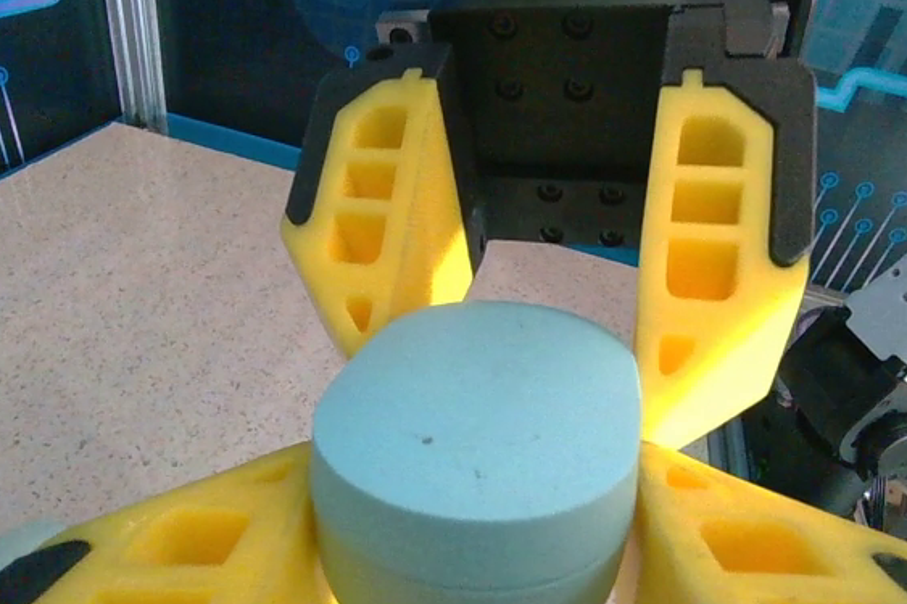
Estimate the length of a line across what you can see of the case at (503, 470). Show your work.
Actual size: about 3.5 cm
Opposite edges: (311, 470), (638, 470)
Apparent size = 638 - 311 = 327 px
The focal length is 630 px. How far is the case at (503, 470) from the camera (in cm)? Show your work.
Depth = focal length * actual size / apparent size = 630 * 3.5 / 327 = 6.7 cm
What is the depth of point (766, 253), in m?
0.09
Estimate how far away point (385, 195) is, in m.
0.12
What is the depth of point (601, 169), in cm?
15.5
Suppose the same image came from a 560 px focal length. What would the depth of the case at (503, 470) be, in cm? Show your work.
Depth = focal length * actual size / apparent size = 560 * 3.5 / 327 = 6.0 cm
